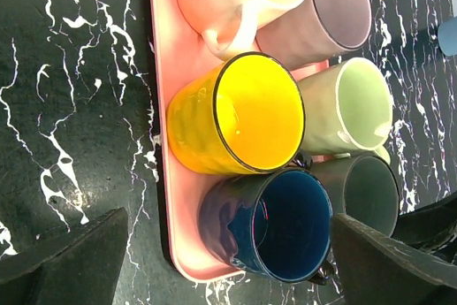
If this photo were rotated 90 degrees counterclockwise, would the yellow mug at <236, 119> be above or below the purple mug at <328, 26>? below
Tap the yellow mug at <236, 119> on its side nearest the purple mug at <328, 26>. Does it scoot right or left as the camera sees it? left
